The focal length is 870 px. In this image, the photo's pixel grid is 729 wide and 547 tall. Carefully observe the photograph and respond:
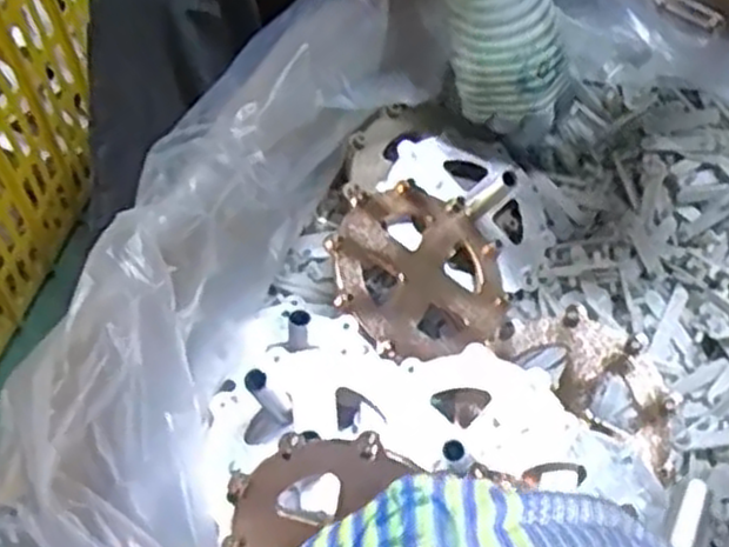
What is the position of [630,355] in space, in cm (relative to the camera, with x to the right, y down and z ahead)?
(15.9, 4.9, 51.3)

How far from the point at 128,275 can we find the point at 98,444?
3.22 inches

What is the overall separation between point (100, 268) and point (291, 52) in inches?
7.69

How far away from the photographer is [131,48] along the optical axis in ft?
2.13

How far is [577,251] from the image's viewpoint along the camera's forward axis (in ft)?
2.12

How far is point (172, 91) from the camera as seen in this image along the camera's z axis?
0.67 meters

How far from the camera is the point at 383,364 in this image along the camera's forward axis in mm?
540

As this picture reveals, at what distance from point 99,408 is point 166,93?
327 mm

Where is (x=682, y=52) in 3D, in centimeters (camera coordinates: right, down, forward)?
(24.0, -16.6, 64.3)

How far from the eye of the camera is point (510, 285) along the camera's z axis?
2.059ft

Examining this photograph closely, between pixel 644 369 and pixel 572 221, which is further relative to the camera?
pixel 572 221

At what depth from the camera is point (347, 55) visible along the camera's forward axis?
59.3cm

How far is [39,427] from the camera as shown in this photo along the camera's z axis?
0.41m

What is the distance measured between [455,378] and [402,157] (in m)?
0.19

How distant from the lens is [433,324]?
0.62m

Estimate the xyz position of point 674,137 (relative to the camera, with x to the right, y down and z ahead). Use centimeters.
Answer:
(24.0, -10.6, 66.2)

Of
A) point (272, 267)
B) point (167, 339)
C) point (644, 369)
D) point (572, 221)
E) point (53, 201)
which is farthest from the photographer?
point (53, 201)

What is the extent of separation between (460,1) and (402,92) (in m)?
0.08

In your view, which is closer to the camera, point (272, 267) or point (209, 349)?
point (209, 349)

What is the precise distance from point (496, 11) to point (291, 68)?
0.15 metres

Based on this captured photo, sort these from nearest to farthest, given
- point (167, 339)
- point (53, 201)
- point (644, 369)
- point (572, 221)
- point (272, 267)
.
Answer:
point (167, 339)
point (644, 369)
point (272, 267)
point (572, 221)
point (53, 201)

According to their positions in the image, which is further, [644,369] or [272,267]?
[272,267]

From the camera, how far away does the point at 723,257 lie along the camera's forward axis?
2.008 feet
